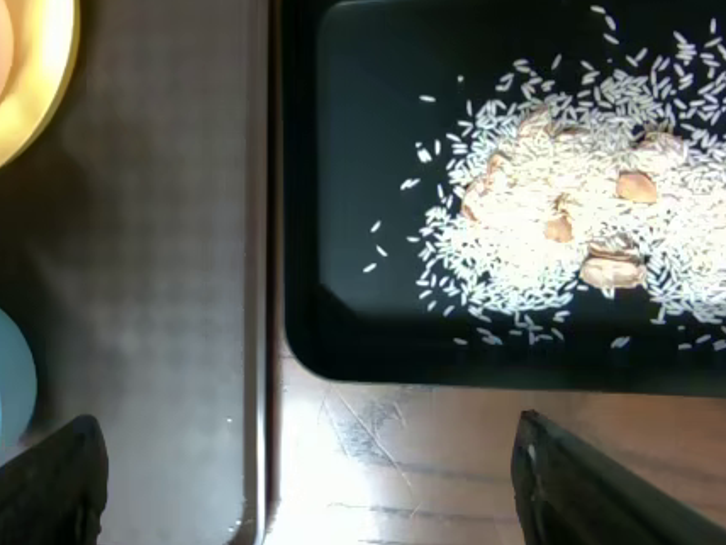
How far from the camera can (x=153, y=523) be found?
0.298 m

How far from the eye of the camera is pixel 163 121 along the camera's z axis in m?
0.274

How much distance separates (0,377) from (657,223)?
316mm

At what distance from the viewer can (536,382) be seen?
257 mm

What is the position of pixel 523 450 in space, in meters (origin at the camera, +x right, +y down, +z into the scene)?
(0.025, 0.029, 0.093)

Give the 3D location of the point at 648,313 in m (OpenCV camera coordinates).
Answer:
(0.130, 0.018, 0.269)

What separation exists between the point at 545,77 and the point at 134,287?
22.9 centimetres

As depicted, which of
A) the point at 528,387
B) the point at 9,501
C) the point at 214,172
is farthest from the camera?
the point at 214,172

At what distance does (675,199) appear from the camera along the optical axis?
0.261 meters

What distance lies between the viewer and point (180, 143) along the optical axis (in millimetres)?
275

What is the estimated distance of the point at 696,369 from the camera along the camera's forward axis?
26.8 cm

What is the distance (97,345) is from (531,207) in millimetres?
236

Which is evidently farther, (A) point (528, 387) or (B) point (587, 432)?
(B) point (587, 432)

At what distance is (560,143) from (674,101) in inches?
1.98

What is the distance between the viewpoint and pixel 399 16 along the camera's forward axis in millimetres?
262

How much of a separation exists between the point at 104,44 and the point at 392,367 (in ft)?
0.728

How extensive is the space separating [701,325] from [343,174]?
0.178 metres

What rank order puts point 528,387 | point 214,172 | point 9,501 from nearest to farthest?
point 9,501
point 528,387
point 214,172

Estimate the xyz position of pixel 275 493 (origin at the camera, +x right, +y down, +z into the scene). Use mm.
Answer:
(-47, 118, 293)

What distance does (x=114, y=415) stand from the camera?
0.293 metres

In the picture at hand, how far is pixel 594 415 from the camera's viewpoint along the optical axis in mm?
278

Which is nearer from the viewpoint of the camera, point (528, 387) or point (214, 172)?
point (528, 387)

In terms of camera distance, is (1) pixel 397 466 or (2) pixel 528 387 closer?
(2) pixel 528 387
